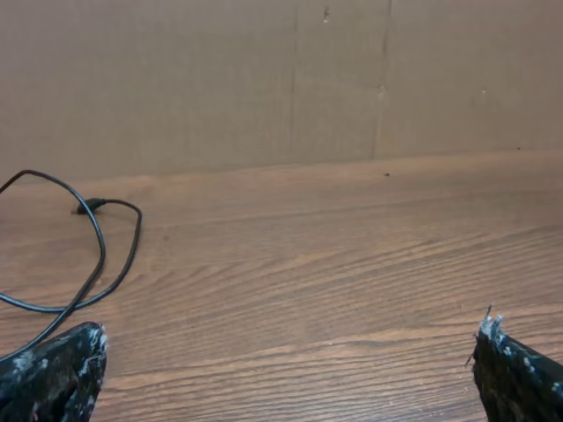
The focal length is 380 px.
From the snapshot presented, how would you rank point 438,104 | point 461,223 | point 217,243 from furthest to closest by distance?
1. point 438,104
2. point 461,223
3. point 217,243

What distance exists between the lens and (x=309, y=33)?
1.821ft

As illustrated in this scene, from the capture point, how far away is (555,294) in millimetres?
360

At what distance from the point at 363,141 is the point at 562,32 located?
0.39 meters

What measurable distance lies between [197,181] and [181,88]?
136 millimetres

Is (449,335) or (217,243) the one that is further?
(217,243)

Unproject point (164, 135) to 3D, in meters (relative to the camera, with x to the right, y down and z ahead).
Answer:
(-0.176, -0.114, 0.582)

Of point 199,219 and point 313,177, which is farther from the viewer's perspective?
point 313,177

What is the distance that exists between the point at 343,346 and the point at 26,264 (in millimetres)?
334

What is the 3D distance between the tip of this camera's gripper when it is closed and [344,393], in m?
0.21

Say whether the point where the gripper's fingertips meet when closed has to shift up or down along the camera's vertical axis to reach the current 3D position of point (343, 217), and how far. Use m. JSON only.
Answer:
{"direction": "up", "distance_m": 0.026}

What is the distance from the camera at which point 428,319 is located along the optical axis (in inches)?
13.12

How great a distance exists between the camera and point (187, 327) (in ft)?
1.07

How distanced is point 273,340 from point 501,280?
24.1 centimetres

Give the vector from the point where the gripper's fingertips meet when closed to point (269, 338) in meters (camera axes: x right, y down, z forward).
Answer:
(-0.013, 0.072, 0.221)

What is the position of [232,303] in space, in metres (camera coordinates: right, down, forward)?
(-0.044, 0.085, 0.353)

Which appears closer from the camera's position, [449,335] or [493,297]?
[449,335]

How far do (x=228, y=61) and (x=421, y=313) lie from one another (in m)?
0.43

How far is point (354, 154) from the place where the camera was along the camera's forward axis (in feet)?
2.15

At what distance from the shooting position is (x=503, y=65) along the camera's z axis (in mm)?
634

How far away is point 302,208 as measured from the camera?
0.51 m

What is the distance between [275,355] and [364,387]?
2.82 inches

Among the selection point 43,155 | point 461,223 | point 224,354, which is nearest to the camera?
point 224,354

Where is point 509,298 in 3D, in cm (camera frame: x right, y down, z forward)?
(21.9, 8.4, 35.5)

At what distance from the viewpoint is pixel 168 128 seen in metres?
0.58

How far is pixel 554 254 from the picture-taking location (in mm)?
415

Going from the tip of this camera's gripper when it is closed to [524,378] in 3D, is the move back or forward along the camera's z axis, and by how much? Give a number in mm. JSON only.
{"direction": "back", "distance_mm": 23}
